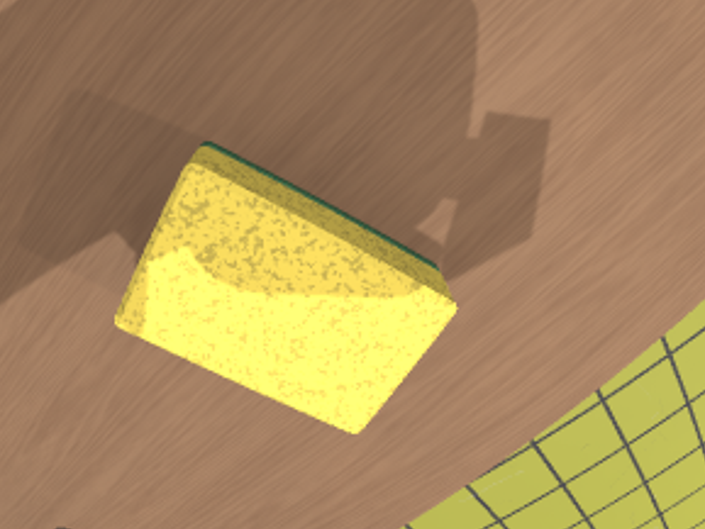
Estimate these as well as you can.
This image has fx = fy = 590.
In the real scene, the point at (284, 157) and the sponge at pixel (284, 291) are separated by 46 millimetres, point to point.
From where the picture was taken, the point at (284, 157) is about 187 millimetres away.
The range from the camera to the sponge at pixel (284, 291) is 172 millimetres.
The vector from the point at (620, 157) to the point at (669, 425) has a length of 142 millimetres.
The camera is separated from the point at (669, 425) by 253 millimetres.
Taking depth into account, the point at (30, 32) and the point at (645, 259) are 237 millimetres apart.
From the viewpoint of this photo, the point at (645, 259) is 213 millimetres away.
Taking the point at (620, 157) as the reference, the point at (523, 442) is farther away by 52 millimetres.
